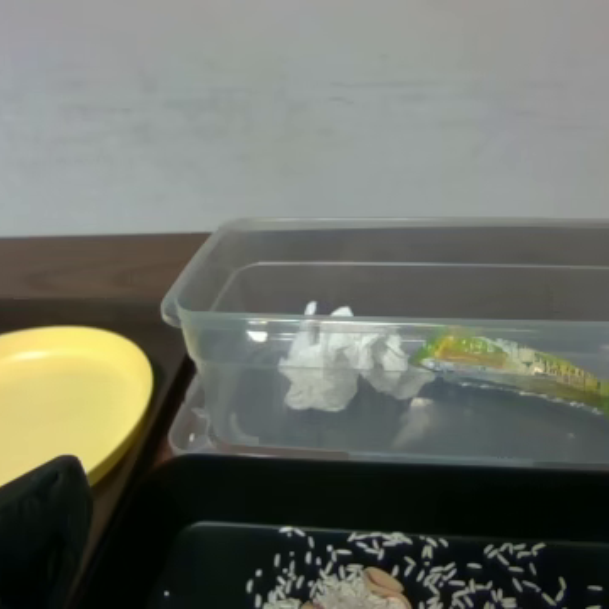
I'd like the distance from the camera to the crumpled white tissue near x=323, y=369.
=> 29.1 cm
